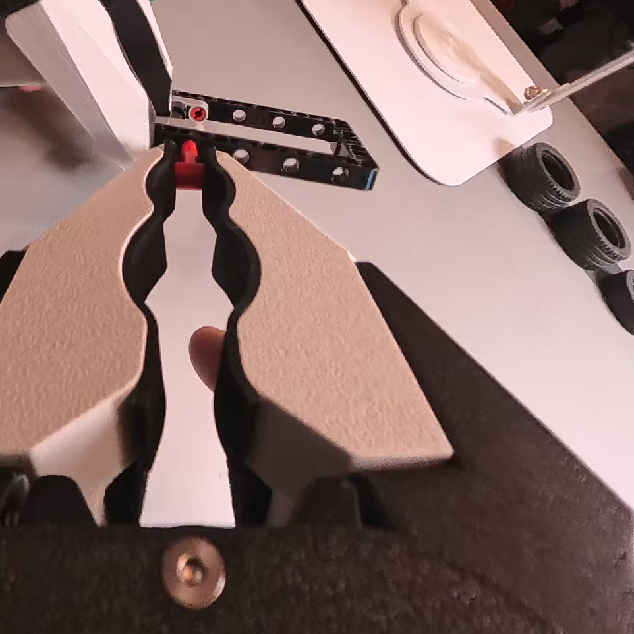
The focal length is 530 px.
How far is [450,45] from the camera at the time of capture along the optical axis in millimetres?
378

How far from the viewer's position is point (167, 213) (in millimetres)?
123

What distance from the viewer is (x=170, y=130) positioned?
0.501 feet

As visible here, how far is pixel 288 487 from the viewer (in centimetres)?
8.2

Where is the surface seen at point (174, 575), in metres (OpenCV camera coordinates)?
(-0.014, 0.024, 0.055)

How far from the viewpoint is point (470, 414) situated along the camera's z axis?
79 millimetres

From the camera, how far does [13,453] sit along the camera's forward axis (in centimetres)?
6.2

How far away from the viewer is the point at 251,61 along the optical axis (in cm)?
25.6

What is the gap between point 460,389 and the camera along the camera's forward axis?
0.267 ft

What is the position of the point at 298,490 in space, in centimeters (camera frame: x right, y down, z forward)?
(-0.4, 2.2, 8.0)

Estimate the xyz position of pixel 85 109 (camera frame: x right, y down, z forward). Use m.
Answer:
(-0.061, -0.054, 0.124)

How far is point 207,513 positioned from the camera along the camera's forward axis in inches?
6.89
